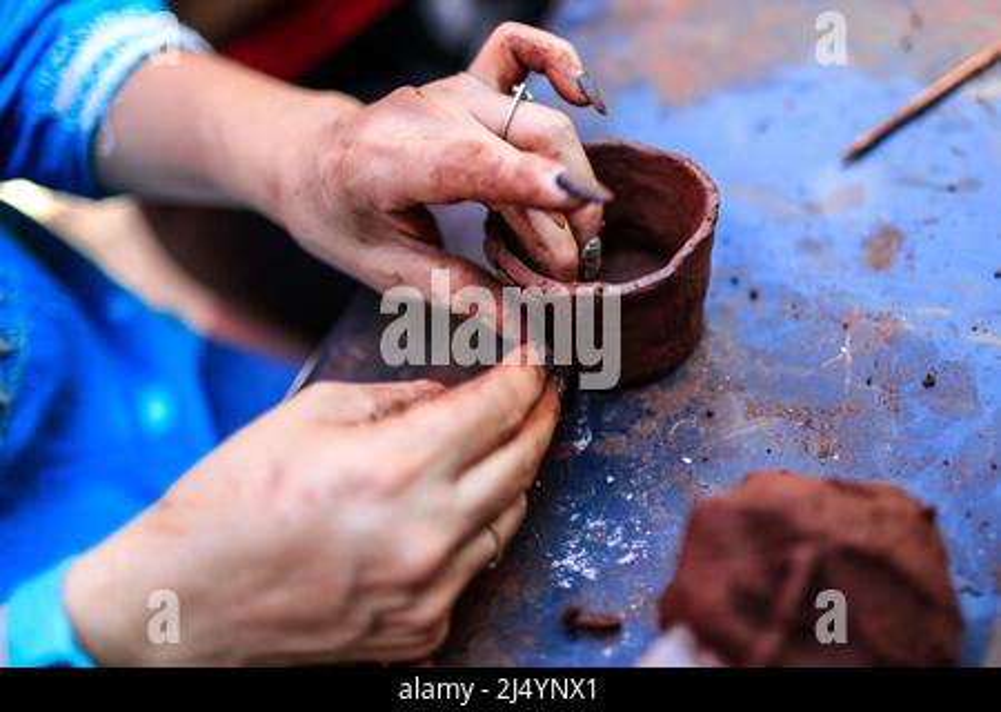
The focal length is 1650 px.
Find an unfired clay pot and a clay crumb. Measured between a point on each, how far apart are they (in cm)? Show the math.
Unfired clay pot: pixel (641, 252), depth: about 66.6 cm
Clay crumb: pixel (590, 619), depth: about 55.9 cm
Gap in the image plane: about 13.4 cm
Depth gap = 66.6 - 55.9 = 10.7 cm
Distance = sqrt(gap in the image plane^2 + depth gap^2) = sqrt(13.4^2 + 10.7^2) = 17.1 cm
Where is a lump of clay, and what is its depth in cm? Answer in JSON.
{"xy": [806, 559], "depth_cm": 49.4}
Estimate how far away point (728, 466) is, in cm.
60.2
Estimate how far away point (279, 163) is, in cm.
67.0
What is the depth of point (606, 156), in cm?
64.3
